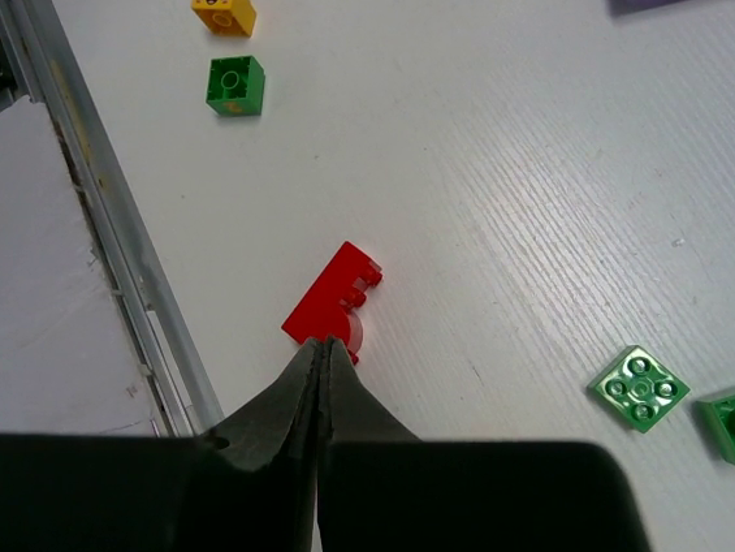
1. Suppose the robot spins its wrist half a turn around the camera's viewing axis. Would the green lego near (636, 383) then appear right or left of the yellow lego near (223, 7)?
Left.
2. To bring the green lego near (636, 383) toward the yellow lego near (223, 7), should the gripper drag it leftward in the image?
Yes.
3. If the photo is trimmed a little at a time from the top, which of the red lego near (324, 313) or the yellow lego near (223, 7) gets cut off first?
The yellow lego.
